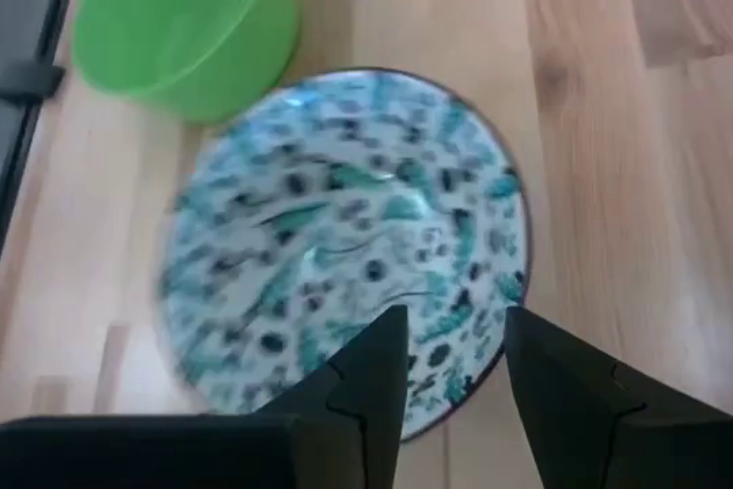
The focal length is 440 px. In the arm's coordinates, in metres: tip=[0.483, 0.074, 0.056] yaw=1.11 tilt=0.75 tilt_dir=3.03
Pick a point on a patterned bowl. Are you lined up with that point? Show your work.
Patterned bowl: pixel (350, 212)
Spot straight below the gripper: (489, 349)
Error right in the picture ≈ -0.048 m
Error up in the picture ≈ 0.051 m
Picture right, in the arm's axes = (cos(yaw), sin(yaw)) = (cos(1.11), sin(1.11)) = (0.445, 0.896)
Picture up, in the arm's axes = (-sin(yaw), cos(yaw)) = (-0.896, 0.445)
Move = error right × picture right + error up × picture up = -0.048 × (0.445, 0.896) + 0.051 × (-0.896, 0.445) = (-0.067, -0.020) m
Goal = tip + move = (0.483, 0.074) + (-0.067, -0.020) = (0.416, 0.054) m
Distance to move = √((-0.067)² + (-0.020)²) = 0.070 m
Lined up (within 0.02 m)? 0.070 ≥ 0.02, so no
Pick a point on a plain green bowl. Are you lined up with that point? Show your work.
Plain green bowl: pixel (182, 55)
Spot straight below the gripper: (489, 349)
Error right in the picture ≈ -0.172 m
Error up in the picture ≈ 0.177 m
Picture right, in the arm's axes = (cos(yaw), sin(yaw)) = (cos(1.11), sin(1.11)) = (0.445, 0.896)
Picture up, in the arm's axes = (-sin(yaw), cos(yaw)) = (-0.896, 0.445)
Move = error right × picture right + error up × picture up = -0.172 × (0.445, 0.896) + 0.177 × (-0.896, 0.445) = (-0.235, -0.075) m
Goal = tip + move = (0.483, 0.074) + (-0.235, -0.075) = (0.248, -0.001) m
Distance to move = √((-0.235)² + (-0.075)²) = 0.247 m
Lined up (within 0.02 m)? 0.247 ≥ 0.02, so no
